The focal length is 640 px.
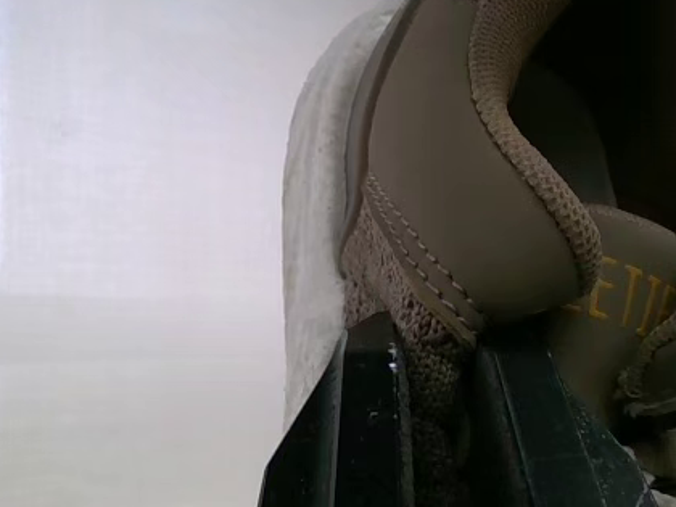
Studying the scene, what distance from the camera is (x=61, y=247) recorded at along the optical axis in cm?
71.4

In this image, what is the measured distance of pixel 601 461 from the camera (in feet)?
0.21

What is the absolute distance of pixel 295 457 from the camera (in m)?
0.07

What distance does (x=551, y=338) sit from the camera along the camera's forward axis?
87mm

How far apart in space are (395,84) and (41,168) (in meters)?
0.72

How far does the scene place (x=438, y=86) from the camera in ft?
0.28

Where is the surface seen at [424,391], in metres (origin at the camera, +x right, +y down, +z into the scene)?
(0.012, 0.019, 0.084)

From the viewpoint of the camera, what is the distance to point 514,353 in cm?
7.6

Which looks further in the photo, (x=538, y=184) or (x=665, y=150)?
(x=665, y=150)

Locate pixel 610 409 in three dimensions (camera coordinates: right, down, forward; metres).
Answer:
(0.041, 0.023, 0.091)

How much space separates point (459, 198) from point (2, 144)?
736 millimetres

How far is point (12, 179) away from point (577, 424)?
74.5 cm

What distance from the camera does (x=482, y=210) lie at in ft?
0.25

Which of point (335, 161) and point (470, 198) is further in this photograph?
point (335, 161)

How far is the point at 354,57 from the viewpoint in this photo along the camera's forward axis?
111 millimetres

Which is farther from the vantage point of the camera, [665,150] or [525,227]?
[665,150]

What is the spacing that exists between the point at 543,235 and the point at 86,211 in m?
0.73

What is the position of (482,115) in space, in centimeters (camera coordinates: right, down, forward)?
(1.8, -1.7, 8.0)

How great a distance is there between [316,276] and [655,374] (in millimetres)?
58

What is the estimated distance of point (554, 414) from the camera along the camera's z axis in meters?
0.07

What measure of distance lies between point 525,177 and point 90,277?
714mm
